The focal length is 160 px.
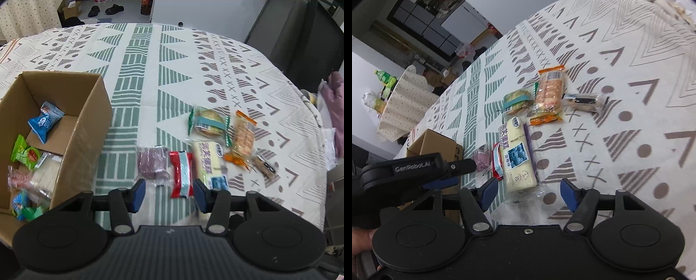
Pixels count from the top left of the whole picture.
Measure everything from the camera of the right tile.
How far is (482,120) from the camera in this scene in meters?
0.344

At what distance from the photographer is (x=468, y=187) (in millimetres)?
282

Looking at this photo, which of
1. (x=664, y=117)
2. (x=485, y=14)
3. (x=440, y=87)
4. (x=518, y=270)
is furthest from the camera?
(x=440, y=87)

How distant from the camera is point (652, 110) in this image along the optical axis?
0.140 m

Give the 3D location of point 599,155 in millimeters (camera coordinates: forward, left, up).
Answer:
(168, -80, -15)

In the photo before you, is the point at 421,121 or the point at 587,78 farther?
the point at 421,121

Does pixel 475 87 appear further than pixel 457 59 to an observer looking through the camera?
No

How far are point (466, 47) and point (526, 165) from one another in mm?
2619

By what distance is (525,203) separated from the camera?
0.655 feet

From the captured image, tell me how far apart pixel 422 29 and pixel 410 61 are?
0.684 m

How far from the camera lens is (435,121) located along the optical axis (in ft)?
1.947

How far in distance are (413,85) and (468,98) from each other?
72.6 centimetres

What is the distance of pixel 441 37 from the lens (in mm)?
2330

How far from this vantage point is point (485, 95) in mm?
376

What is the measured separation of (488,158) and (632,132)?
0.725ft

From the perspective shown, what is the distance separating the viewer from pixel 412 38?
205.7 cm

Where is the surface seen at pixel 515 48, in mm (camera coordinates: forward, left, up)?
(386, 36, 255)
